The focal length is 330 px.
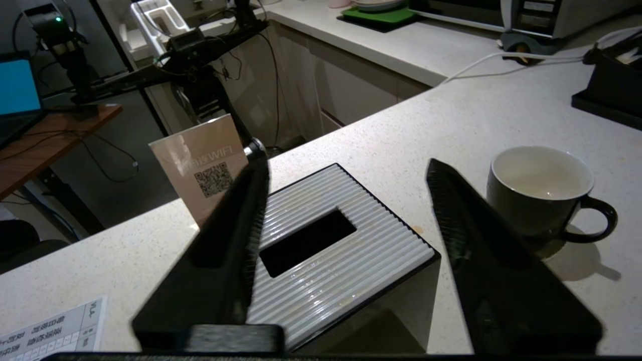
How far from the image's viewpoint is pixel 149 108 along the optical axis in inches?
58.42

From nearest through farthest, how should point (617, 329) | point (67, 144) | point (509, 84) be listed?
point (617, 329), point (509, 84), point (67, 144)

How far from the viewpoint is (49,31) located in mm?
892

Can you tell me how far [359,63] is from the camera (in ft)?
3.50

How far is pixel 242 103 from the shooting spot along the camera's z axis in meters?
1.71

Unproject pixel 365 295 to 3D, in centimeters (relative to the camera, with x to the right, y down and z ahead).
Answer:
(2.7, 6.9, 20.7)

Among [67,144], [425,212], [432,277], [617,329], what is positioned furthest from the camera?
[67,144]

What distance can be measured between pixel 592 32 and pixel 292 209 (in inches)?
35.43

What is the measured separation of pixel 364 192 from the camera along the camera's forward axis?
0.887ft

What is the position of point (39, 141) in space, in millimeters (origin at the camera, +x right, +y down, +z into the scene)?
(-812, -130, 925)

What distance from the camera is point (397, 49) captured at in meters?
0.90

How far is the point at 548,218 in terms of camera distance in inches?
12.89

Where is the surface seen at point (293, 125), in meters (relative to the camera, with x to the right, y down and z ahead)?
(-0.179, -0.367, 1.961)

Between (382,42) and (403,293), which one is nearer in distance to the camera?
(403,293)

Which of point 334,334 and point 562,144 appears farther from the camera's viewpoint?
point 562,144

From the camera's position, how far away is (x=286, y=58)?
1.65 meters

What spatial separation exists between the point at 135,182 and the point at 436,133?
5.040 ft

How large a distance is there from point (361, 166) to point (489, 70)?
1.357 ft

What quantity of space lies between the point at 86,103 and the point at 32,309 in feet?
2.94

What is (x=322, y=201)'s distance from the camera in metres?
0.27

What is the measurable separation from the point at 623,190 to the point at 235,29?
54.83 inches

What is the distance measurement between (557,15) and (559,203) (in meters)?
0.59

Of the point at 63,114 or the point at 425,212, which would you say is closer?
the point at 425,212
